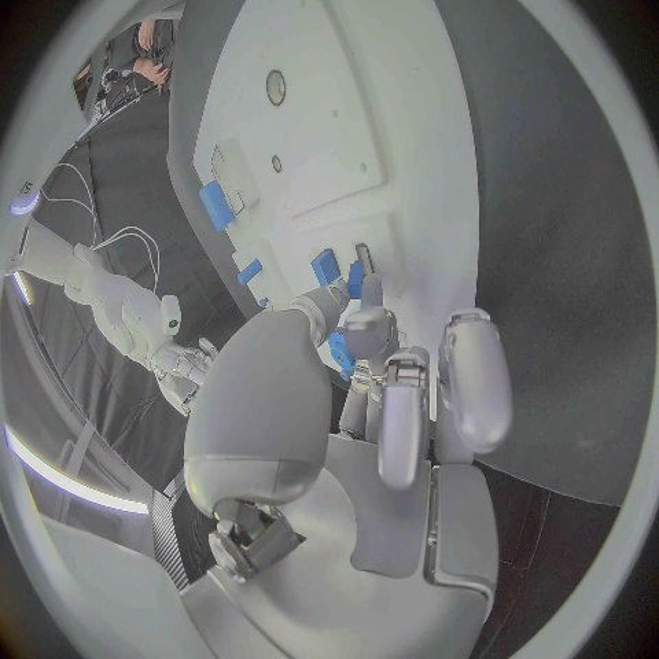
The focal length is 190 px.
<question>How far off is the board seen at column 343, row 122 from whoever took this picture?</question>
<answer>8.0 cm</answer>
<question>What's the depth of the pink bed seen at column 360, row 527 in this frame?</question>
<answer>no pink bed in view</answer>
<question>Give me the direct distance from the spot at pixel column 401, row 133 to the spot at pixel column 430, row 198.</question>
<answer>3.2 cm</answer>
<question>depth from camera for the spot at pixel column 461, row 162</question>
<answer>6.3 cm</answer>
